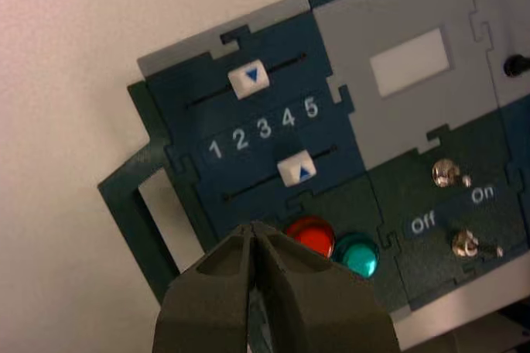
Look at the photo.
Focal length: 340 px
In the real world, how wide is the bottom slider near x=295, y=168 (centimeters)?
2.0

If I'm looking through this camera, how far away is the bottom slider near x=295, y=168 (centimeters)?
18.4

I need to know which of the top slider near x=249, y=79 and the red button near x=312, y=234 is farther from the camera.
red button

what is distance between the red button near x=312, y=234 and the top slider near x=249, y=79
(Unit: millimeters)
95

